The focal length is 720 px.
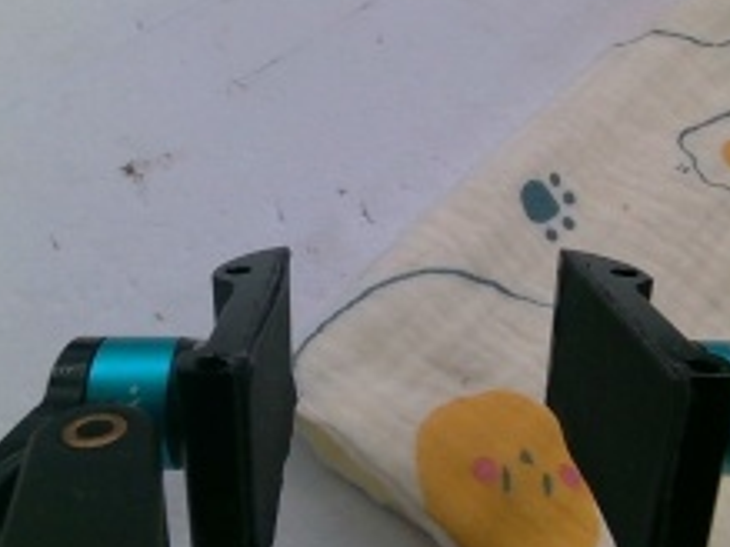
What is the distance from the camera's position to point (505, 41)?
0.759 ft

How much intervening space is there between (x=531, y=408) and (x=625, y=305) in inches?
2.13

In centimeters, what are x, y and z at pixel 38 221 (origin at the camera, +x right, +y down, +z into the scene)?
(-7.5, -1.2, 16.5)

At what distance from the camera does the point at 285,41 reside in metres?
0.214

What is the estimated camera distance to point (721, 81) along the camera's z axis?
0.215 metres

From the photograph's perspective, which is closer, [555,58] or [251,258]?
[251,258]

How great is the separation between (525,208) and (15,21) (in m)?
0.155

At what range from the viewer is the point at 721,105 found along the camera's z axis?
0.209 meters

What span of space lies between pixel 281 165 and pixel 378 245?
0.034 m

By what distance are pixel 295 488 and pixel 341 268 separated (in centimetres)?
5.3

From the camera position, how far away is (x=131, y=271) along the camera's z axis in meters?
0.159

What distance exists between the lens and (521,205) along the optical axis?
0.571 feet

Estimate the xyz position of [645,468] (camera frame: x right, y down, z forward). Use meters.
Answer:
(0.029, 0.020, 0.076)

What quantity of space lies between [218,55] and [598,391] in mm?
158

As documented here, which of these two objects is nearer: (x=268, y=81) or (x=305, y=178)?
(x=305, y=178)

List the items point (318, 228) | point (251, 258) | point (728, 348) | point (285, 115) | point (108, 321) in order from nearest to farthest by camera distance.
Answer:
point (728, 348) → point (251, 258) → point (108, 321) → point (318, 228) → point (285, 115)

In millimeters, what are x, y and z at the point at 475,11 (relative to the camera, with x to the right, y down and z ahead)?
(36, -87, 240)

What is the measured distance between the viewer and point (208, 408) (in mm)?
74

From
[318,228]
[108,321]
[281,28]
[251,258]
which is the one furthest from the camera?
[281,28]

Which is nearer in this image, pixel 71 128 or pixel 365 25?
pixel 71 128

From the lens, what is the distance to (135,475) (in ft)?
0.202

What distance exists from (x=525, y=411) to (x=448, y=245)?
4.3 centimetres

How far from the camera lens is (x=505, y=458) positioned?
5.28 inches
